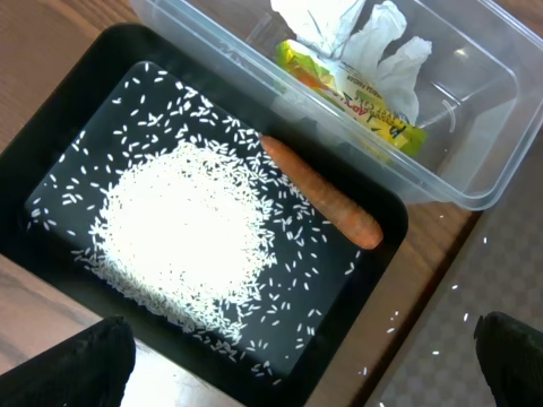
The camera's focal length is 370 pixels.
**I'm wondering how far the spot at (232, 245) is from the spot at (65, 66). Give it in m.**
Roughly 0.203m.

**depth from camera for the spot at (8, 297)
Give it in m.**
About 0.295m from the camera.

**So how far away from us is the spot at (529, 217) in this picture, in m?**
Depth: 0.321m.

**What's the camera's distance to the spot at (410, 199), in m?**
Somewhere near 0.293m.

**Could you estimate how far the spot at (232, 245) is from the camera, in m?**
It's roughly 0.304m from the lens.

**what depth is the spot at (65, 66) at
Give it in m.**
0.317m from the camera.

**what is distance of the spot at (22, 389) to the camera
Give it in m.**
It's roughly 0.063m from the lens.

